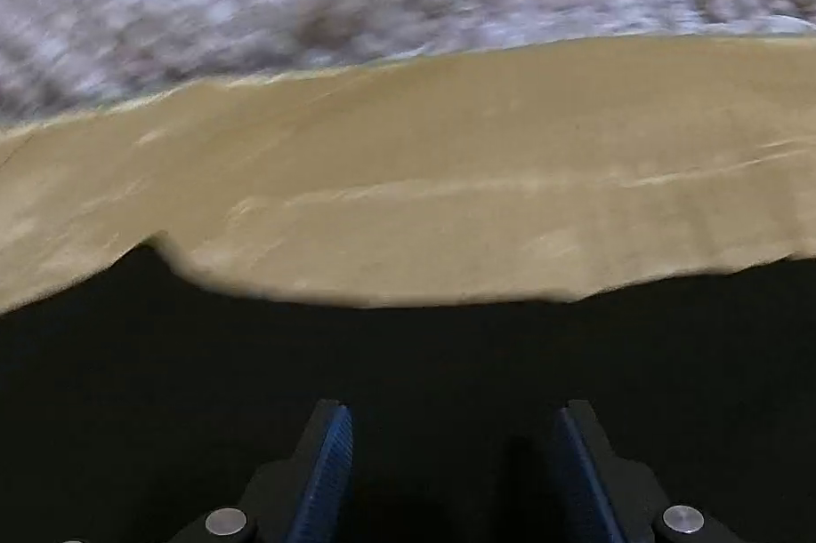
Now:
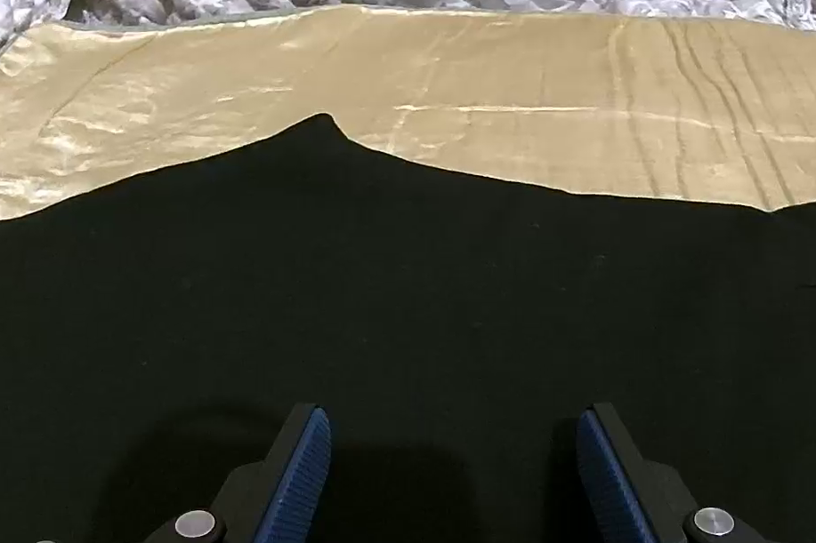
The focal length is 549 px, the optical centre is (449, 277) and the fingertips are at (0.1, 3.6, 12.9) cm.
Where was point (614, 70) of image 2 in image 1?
[460, 126]
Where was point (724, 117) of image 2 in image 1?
[571, 168]
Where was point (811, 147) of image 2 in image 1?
[665, 189]
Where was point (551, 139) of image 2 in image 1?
[377, 227]
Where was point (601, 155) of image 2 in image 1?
[425, 242]
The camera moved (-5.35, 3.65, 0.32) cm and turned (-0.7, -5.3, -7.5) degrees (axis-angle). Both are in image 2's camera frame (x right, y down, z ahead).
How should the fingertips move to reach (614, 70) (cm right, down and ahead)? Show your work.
Same point in image 1: (460, 126)
Lens distortion: too large to triangulate
Depth by eye ≈ 29.4 cm
Right of the camera ≈ 9.6 cm
Down from the camera ≈ -12.1 cm
From the fingertips = (right, down, depth) - fingertips = (9.6, -12.1, 29.4) - (0.1, 3.6, 12.9) = (9.5, -15.7, 16.5) cm
Is that point where the fingertips would close? no
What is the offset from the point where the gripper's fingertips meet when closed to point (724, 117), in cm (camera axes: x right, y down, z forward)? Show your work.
Same point in image 1: (571, 168)
Lens distortion: too large to triangulate
Depth by eye ≈ 25.2 cm
Right of the camera ≈ 14.4 cm
Down from the camera ≈ -8.4 cm
From the fingertips = (right, down, depth) - fingertips = (14.4, -8.4, 25.2) - (0.1, 3.6, 12.9) = (14.3, -12.0, 12.3) cm
Is that point where the fingertips would close? no
